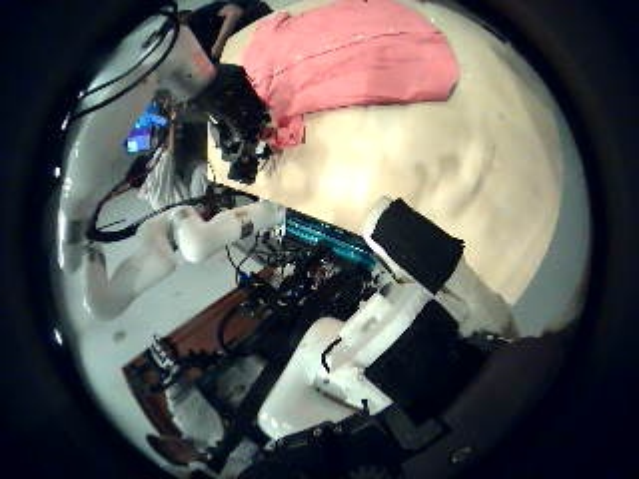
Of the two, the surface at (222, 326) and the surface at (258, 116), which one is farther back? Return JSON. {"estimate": "surface at (222, 326)"}
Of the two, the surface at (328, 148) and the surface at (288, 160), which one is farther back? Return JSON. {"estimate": "surface at (288, 160)"}
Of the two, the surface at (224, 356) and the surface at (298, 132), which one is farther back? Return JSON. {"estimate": "surface at (224, 356)"}
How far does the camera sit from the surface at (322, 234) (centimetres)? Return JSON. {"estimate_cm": 46.0}
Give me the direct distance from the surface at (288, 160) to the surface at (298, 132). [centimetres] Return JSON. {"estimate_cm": 7.9}
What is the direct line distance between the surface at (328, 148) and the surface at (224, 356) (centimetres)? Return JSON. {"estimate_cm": 77.2}
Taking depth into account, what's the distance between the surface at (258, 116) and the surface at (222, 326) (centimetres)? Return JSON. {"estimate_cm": 75.9}
